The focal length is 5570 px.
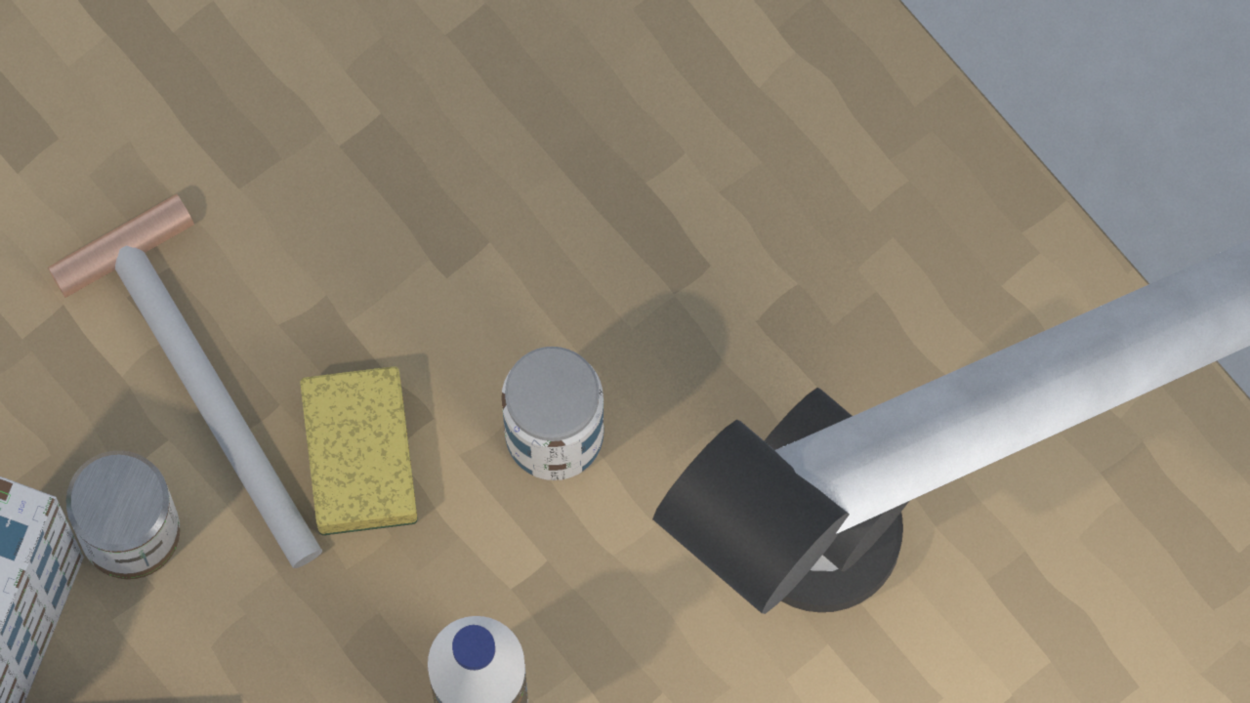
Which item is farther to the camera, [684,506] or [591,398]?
[591,398]

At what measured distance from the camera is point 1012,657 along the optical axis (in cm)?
408.1

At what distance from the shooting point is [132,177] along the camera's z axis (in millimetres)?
4169

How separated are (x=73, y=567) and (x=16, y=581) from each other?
0.191 m

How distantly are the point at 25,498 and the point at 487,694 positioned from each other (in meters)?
0.351

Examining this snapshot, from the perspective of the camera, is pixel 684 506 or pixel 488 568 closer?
pixel 684 506

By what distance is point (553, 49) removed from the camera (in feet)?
13.756

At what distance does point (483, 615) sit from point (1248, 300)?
0.628 metres

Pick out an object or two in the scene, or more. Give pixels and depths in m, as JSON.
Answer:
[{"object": "sponge", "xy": [358, 450], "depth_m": 4.081}, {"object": "can", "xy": [123, 515], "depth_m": 3.994}]

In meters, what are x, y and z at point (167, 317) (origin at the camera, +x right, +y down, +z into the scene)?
(-0.338, -0.025, 4.117)

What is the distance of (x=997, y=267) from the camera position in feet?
13.622

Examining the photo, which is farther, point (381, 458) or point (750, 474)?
point (381, 458)

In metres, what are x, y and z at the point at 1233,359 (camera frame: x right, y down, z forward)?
(0.552, 0.008, 5.050)

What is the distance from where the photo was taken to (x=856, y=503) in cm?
371.5

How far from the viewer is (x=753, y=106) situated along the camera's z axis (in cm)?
418.2

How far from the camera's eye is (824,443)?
3.718 m

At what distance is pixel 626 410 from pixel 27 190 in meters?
0.478

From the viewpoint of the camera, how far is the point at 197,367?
161.72 inches
